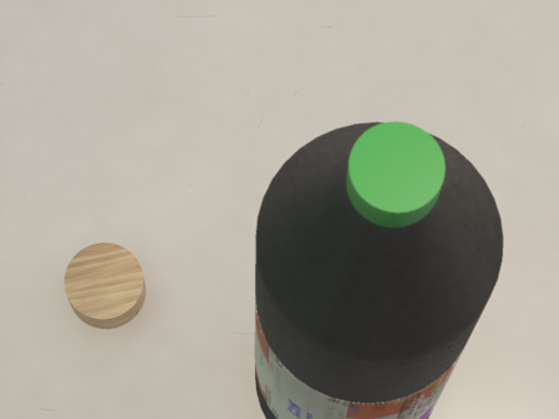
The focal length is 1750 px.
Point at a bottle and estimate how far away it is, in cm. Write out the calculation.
Position in the image: (369, 273)
Opposite edges: (255, 270), (500, 270)
Apparent size = 500 − 255 = 245 px
True size ≈ 8.6 cm
Depth = focal length × true size / apparent size = 1750 × 8.6 / 245 = 61.4 cm
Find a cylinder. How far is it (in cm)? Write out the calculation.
Position in the image: (105, 285)
Opposite edges: (91, 244), (119, 326)
Apparent size = √((119 − 91)² + (326 − 244)²) = 87 px
True size ≈ 4.2 cm
Depth = focal length × true size / apparent size = 1750 × 4.2 / 87 = 84.5 cm
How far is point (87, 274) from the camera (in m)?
0.834
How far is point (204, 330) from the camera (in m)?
0.847
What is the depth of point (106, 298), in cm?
83.0
